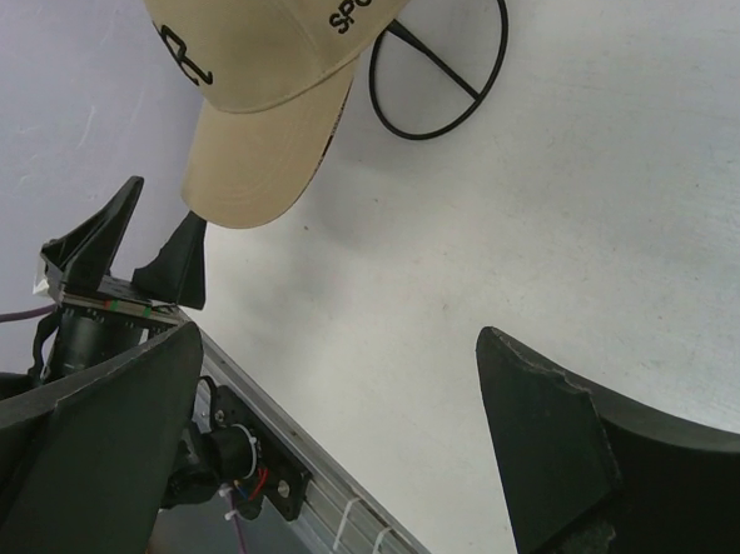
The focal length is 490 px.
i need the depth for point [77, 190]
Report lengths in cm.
64.7 cm

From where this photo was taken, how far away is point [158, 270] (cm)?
37.9 cm

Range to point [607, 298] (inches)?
12.9 in

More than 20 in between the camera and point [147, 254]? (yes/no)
Yes

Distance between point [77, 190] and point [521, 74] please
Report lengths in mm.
579 mm

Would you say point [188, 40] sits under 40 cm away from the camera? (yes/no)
Yes

